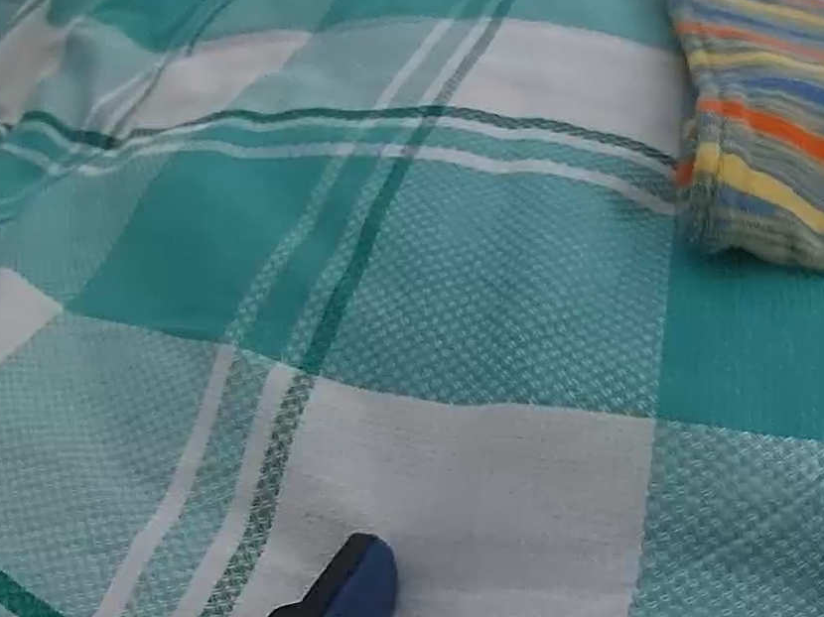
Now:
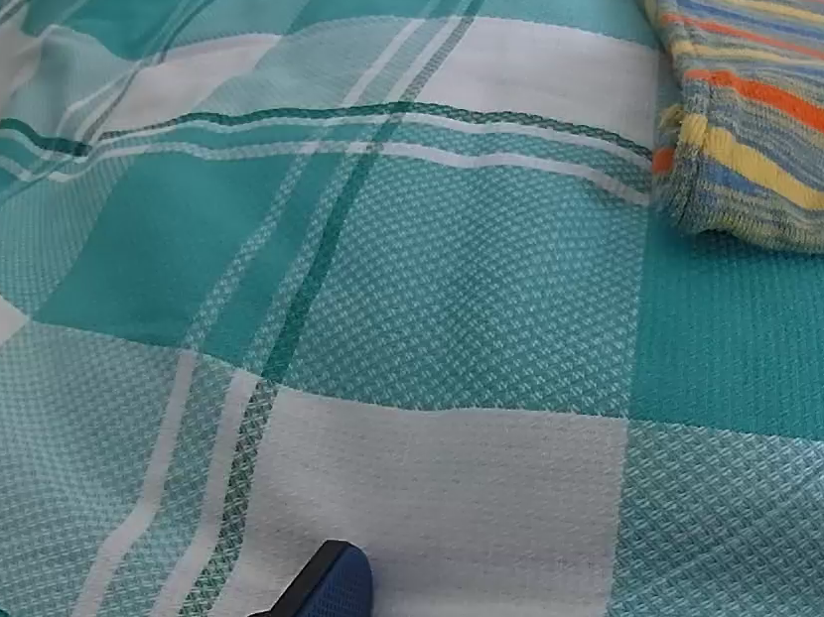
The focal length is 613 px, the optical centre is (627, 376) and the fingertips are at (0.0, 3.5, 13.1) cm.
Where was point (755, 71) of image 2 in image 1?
[764, 98]
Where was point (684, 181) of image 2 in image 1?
[700, 208]
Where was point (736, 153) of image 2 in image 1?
[749, 178]
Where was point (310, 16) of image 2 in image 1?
[339, 13]
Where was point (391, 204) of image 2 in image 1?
[427, 208]
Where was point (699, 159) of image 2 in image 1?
[713, 185]
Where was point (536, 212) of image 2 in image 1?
[569, 221]
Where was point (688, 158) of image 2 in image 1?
[703, 185]
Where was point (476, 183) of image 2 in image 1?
[509, 188]
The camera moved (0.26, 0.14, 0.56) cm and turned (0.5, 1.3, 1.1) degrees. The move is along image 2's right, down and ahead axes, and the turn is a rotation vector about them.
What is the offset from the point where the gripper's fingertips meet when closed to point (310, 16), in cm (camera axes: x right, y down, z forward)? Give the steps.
Match in image 1: (339, 13)
Lens distortion: too large to triangulate
Estimated depth ≈ 21.0 cm
Right of the camera ≈ -14.0 cm
Down from the camera ≈ -15.9 cm
From the fingertips = (right, down, depth) − fingertips = (-14.0, -15.9, 21.0) − (0.0, 3.5, 13.1) = (-14.0, -19.4, 7.9) cm
Would closing now pinch that exact spot? no
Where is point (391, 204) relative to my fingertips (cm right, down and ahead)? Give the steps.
Match in image 1: (427, 208)
Lens distortion: too large to triangulate
Estimated depth ≈ 13.7 cm
Right of the camera ≈ -5.7 cm
Down from the camera ≈ -4.2 cm
From the fingertips = (right, down, depth) − fingertips = (-5.7, -4.2, 13.7) − (0.0, 3.5, 13.1) = (-5.7, -7.7, 0.6) cm
Would closing now pinch that exact spot? no
